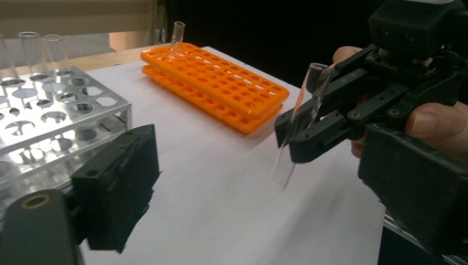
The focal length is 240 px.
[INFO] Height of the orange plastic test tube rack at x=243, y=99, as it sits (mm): 49
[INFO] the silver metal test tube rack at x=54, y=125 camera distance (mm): 194
